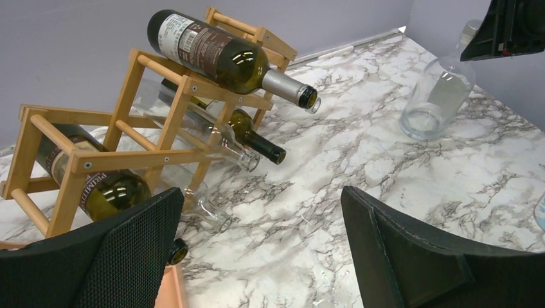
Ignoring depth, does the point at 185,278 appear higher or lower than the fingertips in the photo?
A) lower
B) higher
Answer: A
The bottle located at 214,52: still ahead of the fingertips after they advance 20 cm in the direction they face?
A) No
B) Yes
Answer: B
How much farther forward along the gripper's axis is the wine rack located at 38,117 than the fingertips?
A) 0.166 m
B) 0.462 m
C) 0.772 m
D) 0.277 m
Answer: A
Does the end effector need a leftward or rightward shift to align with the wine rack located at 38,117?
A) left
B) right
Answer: A
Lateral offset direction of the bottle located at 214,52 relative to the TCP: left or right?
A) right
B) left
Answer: B
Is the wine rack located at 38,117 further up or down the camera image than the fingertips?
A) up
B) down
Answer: A
